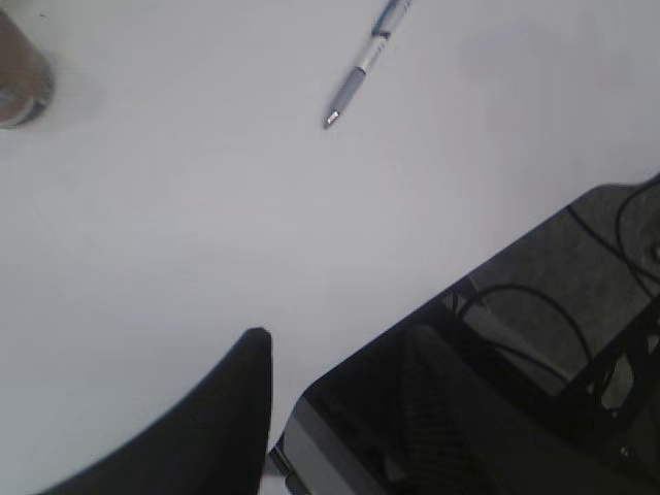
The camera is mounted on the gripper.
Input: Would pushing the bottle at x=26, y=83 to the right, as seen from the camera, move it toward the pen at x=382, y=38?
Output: yes
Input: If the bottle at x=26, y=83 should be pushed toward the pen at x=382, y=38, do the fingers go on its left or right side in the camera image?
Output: left
